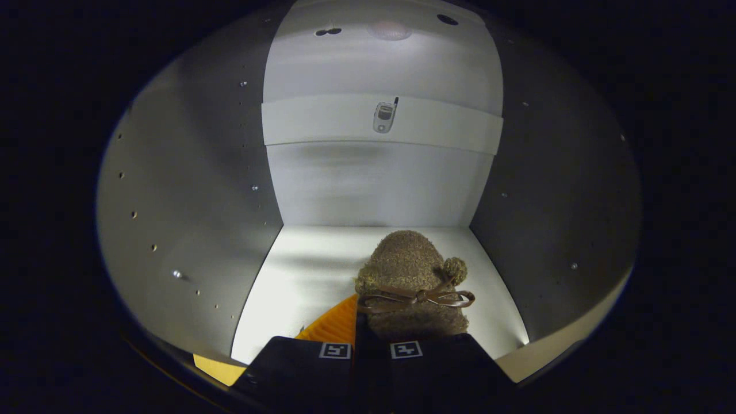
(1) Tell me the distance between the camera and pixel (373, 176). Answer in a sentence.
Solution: Seen from the camera, pixel (373, 176) lies at a depth of 10.3 inches.
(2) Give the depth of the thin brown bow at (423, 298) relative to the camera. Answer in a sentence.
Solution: Measured from the camera, the thin brown bow at (423, 298) is 3.8 inches away.
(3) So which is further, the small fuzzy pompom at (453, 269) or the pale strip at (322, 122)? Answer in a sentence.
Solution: Between the small fuzzy pompom at (453, 269) and the pale strip at (322, 122), the one lying at greater depth is the pale strip.
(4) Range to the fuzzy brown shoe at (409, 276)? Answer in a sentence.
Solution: Relative to the camera, the fuzzy brown shoe at (409, 276) sits at a depth of 4.6 inches.
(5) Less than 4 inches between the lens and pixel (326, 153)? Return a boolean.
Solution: false
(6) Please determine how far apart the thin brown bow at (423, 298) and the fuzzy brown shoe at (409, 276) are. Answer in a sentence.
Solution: distance from the thin brown bow at (423, 298) to the fuzzy brown shoe at (409, 276) is roughly 0.9 inches
